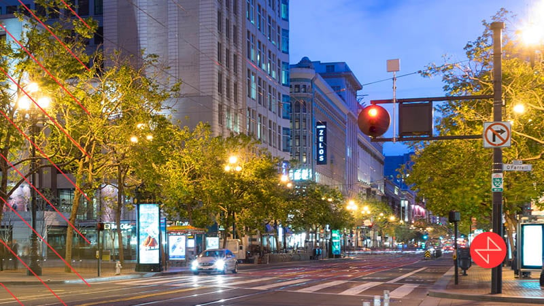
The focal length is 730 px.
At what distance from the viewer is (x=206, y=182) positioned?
53.9 m

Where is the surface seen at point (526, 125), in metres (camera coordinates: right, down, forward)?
(9.73, -1.05, 28.03)

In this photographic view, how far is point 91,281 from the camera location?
33.4 meters

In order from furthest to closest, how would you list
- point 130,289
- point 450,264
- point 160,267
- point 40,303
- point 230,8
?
point 230,8, point 450,264, point 160,267, point 130,289, point 40,303

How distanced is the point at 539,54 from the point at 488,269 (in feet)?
70.8

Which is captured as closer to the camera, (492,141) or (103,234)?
(492,141)

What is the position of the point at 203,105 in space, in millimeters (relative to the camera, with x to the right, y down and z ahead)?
(-6710, -4707, 72000)

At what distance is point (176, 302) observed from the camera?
20094mm

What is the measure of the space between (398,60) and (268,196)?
132 feet

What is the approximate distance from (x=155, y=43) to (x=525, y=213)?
45440 mm

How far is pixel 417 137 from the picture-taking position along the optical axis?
18516 mm

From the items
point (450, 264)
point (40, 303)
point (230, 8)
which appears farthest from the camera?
point (230, 8)

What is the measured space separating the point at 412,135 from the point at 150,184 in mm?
23269

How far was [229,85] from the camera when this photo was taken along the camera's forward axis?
3059 inches

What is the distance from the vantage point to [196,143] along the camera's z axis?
51031 millimetres

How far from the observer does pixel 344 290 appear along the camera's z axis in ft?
84.3

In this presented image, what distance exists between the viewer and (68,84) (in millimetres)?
34406

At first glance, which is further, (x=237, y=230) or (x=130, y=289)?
(x=237, y=230)

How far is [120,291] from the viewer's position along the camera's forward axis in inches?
978

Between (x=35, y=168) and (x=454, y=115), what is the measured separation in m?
20.3

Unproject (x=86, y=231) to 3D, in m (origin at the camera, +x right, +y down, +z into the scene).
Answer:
(-18.00, 7.63, 71.25)

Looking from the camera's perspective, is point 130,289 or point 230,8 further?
point 230,8

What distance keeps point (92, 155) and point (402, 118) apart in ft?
78.5
